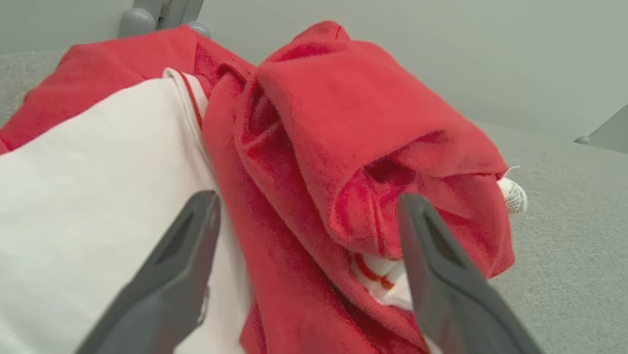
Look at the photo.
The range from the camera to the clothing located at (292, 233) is 14.0cm.
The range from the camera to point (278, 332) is 13.6cm.
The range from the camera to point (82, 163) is 14.0cm.
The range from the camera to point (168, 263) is 8.2cm.
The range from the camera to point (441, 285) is 8.3cm.
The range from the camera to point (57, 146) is 14.0cm.
